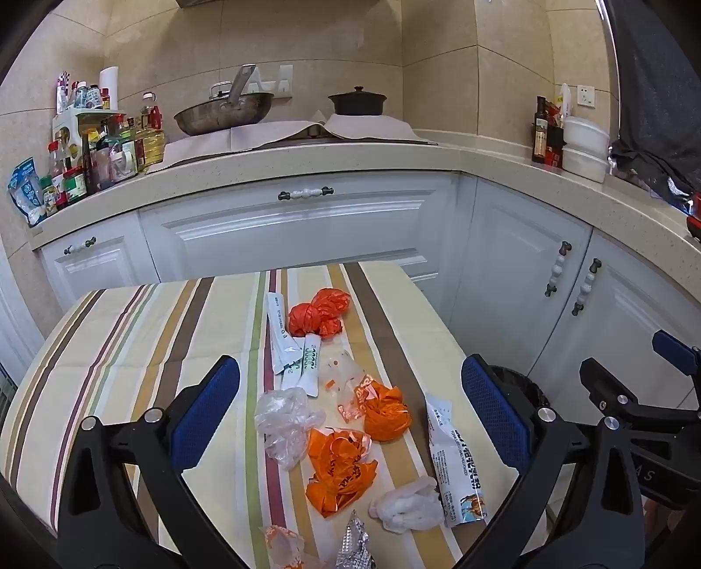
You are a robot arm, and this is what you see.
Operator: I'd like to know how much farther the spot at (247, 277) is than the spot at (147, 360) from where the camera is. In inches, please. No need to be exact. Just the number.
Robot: 8
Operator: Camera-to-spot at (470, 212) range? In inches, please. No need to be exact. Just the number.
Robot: 26
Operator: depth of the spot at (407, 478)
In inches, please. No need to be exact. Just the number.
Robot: 7
